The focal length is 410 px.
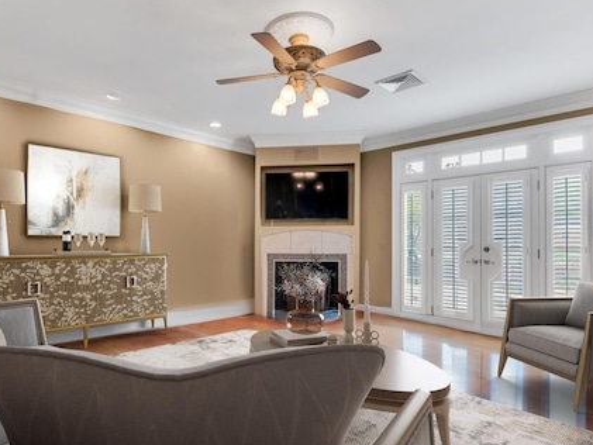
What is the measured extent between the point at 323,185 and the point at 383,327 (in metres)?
2.13

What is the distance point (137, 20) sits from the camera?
276cm

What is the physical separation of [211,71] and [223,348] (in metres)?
2.61

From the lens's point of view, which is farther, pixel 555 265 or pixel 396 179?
pixel 396 179

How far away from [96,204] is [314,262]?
118 inches

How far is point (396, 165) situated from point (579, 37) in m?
2.87

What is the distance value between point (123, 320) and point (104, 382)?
4028 mm

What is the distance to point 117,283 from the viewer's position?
161 inches

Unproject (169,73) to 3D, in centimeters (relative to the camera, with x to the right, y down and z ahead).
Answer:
(-114, -132, 365)

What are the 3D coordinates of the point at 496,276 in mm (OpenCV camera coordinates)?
(2272, 639, 5013)

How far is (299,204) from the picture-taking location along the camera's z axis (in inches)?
237

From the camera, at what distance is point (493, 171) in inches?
202

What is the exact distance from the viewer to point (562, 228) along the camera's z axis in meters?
4.58

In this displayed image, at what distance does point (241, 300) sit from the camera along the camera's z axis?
6022mm

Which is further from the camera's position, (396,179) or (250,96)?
(396,179)

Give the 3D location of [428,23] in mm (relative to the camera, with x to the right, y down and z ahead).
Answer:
(879, -1344, 2989)

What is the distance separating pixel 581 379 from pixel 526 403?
1.22 feet

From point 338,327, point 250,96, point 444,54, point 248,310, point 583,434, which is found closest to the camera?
point 583,434

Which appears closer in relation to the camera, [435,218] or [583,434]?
[583,434]

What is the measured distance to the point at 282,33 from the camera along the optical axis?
2.92 m

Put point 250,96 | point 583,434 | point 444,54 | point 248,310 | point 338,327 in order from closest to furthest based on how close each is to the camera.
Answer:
1. point 583,434
2. point 444,54
3. point 250,96
4. point 338,327
5. point 248,310

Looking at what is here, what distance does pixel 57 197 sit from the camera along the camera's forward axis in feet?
13.4

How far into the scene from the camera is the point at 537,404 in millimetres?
2883
